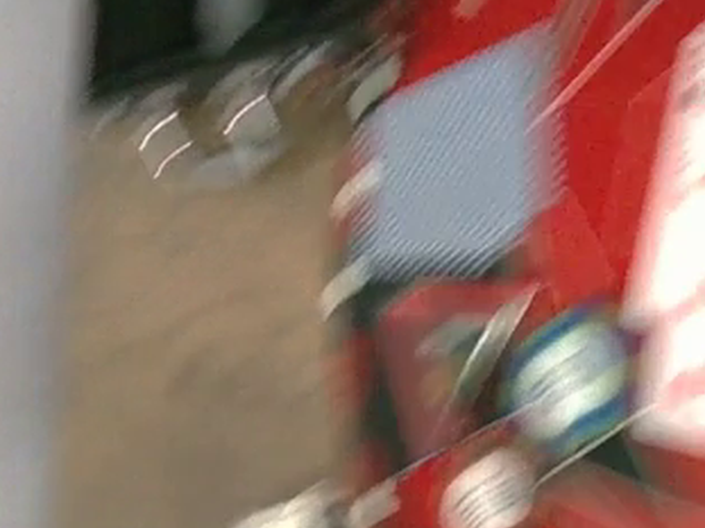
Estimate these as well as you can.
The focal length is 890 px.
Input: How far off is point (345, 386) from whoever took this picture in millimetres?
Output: 373 mm or so.
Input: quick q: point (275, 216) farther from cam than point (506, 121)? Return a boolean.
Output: True
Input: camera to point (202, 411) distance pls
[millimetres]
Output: The depth is 480 mm.
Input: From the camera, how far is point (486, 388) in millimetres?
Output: Depth: 300 mm.
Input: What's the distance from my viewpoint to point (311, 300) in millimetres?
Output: About 403 mm from the camera.
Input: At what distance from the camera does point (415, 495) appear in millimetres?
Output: Roughly 329 mm from the viewpoint.
